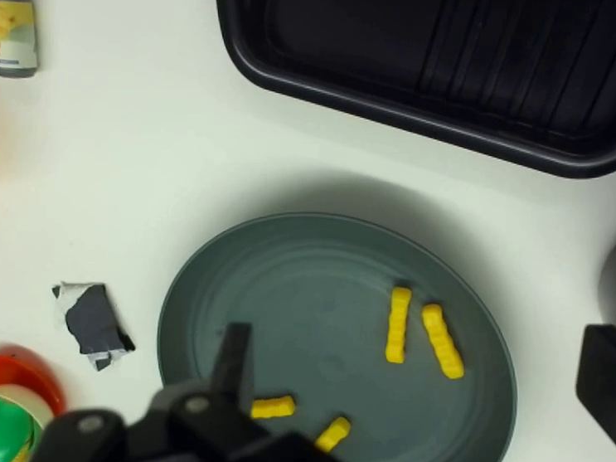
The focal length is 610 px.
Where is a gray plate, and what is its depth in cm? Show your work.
Pixel: (298, 271)
Edge pixels: (187, 264), (513, 417)
Span in the image = √((513 − 187)² + (417 − 264)²) = 360 px
True span ≈ 24.1 cm
Distance = focal length × true span ÷ span in the image = 610 × 24.1 ÷ 360 = 40.8 cm
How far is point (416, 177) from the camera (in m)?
0.385
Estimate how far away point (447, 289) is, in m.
0.393
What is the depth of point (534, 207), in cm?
37.1
